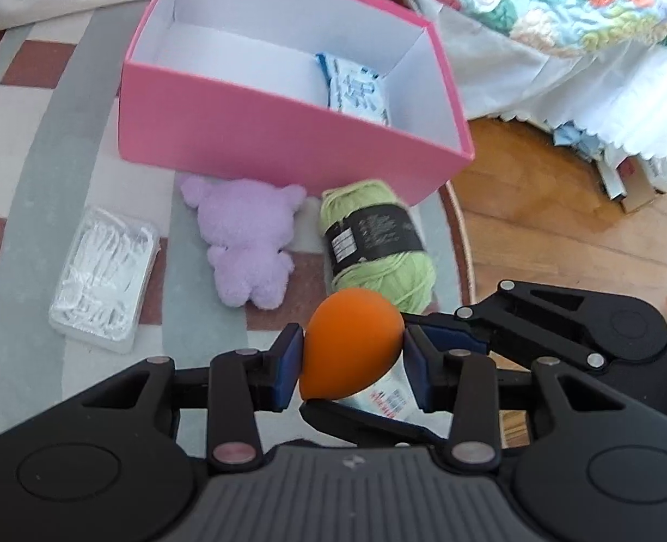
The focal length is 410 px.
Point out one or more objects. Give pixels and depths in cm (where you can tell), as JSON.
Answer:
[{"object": "clear floss pick case", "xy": [103, 280]}, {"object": "purple plush", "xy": [250, 248], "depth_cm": 28.5}, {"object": "rug", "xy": [10, 144], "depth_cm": 24.9}, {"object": "blue-white wipes pack", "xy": [356, 90], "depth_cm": 41.2}]

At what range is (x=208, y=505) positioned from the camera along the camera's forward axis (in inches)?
2.03

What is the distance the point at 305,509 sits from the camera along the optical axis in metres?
0.051

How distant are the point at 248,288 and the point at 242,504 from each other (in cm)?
23.4

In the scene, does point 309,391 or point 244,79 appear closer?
point 309,391

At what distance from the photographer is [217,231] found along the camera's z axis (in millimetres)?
283

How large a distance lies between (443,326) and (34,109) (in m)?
0.367

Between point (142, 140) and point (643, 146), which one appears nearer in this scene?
point (142, 140)

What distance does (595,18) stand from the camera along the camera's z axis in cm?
34.9

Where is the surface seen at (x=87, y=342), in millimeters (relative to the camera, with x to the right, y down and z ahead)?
(-168, 52, 238)

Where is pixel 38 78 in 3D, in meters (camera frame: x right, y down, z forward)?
(-0.283, -0.174, 0.277)

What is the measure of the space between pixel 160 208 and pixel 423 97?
286mm

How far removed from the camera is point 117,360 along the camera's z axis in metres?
0.245

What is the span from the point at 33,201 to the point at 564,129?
0.789m

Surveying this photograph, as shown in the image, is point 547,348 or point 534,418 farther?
point 547,348

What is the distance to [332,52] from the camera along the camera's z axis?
43.2 cm

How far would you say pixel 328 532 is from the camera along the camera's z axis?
4.7 cm

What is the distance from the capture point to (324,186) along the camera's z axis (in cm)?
34.9
